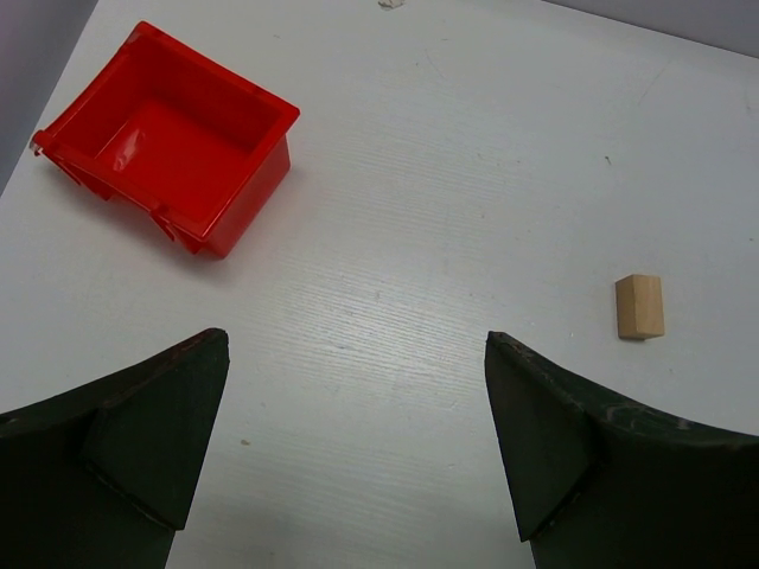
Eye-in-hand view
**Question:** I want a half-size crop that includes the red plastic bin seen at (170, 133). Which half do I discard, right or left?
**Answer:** right

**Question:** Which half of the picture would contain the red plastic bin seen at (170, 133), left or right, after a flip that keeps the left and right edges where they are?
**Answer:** left

